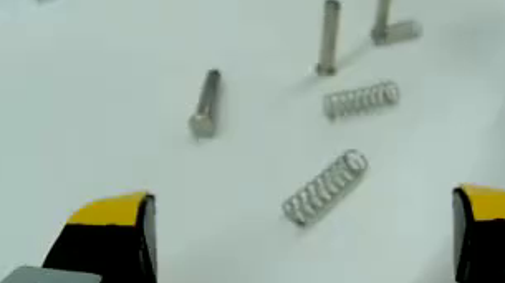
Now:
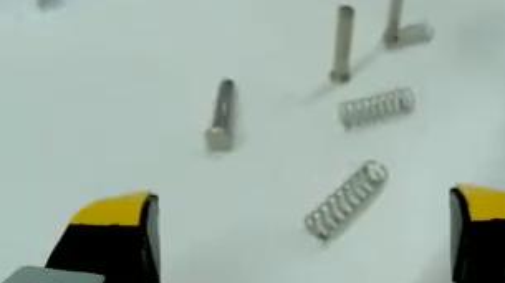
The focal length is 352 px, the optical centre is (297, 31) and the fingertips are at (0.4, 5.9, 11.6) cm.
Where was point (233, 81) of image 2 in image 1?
[220, 71]
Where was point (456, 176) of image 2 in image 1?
[446, 172]
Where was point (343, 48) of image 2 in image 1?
[329, 42]
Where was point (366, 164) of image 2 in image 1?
[346, 153]
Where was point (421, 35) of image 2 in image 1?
[409, 32]
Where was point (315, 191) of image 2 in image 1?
[296, 179]
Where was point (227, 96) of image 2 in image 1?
[213, 86]
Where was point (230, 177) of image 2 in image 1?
[216, 165]
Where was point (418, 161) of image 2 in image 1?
[402, 153]
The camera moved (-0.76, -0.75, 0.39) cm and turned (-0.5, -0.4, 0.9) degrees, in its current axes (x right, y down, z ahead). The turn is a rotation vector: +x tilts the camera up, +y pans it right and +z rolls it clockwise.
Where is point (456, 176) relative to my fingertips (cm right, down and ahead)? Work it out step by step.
In image 1: (446, 172)
Lens distortion: too large to triangulate
Depth ≈ 18.2 cm
Right of the camera ≈ 9.5 cm
Down from the camera ≈ 8.6 cm
From the fingertips = (right, down, depth) - fingertips = (9.5, 8.6, 18.2) - (0.4, 5.9, 11.6) = (9.1, 2.7, 6.6) cm
Between the fingers? no
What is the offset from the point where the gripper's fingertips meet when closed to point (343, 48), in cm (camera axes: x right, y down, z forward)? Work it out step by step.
In image 1: (329, 42)
Lens distortion: small
Without the rotation = (329, 42) rotated by (0.5, 0.4, -0.9) degrees = (332, 38)
Shift in x = 332 - 343 = -11 px
Pixels from centre = 332 - 297 = 35 px
Depth = (focal length × move right - pixels from centre × move ahead) / shift = (352 × (-0.76) - 35 × 0.39) / (-11) = (-267.52 - 13.65) / (-11) = -281.17 / (-11) = 25.6 cm
Right of the camera = (x - centre x) × depth / focal length = (343 - 297) × 25.6 / 352 = 3.3 cm
Down from the camera = (y - centre y) × depth / focal length = (48 - 31) × 25.6 / 352 = 1.2 cm
From the fingertips = (right, down, depth) - fingertips = (3.3, 1.2, 25.6) - (0.4, 5.9, 11.6) = (2.9, -4.7, 14.0) cm
Between the fingers? no
